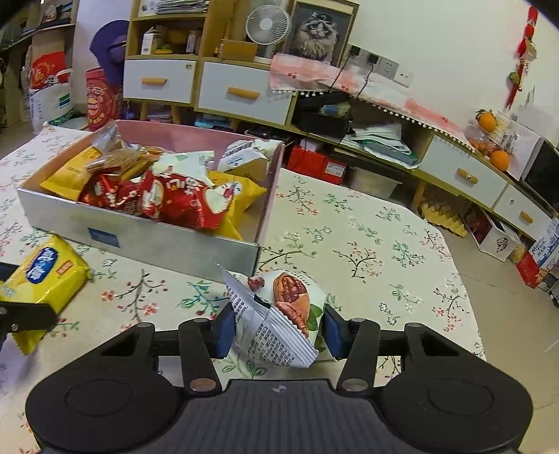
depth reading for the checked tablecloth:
checked tablecloth not visible
the white walnut-print snack packet camera depth:
115 millimeters
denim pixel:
no denim in view
